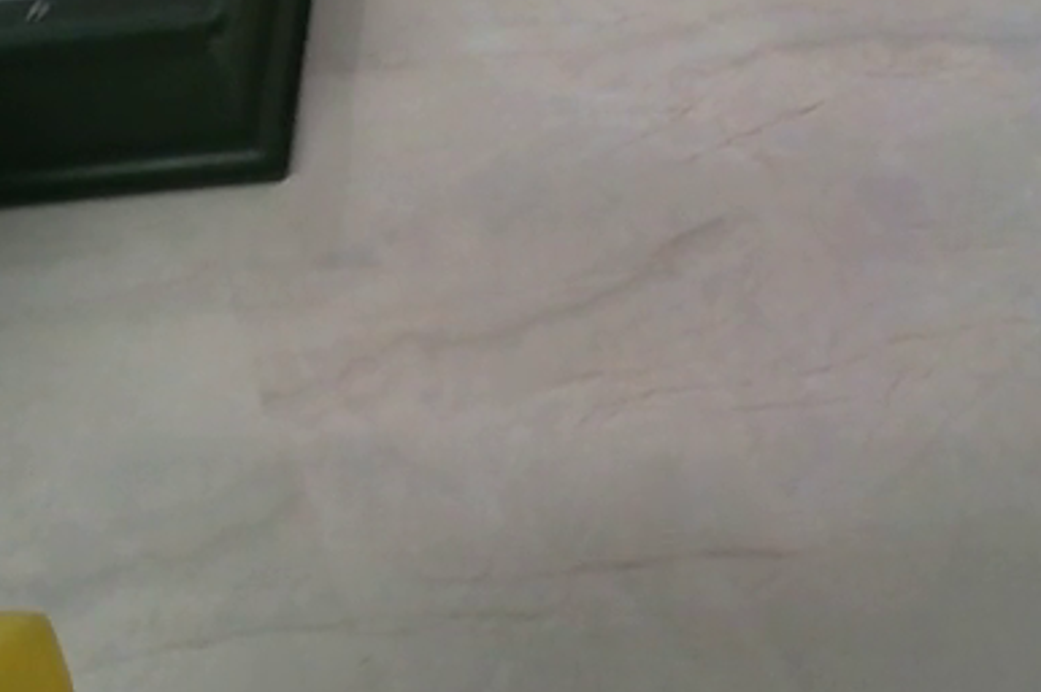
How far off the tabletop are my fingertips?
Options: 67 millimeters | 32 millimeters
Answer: 67 millimeters
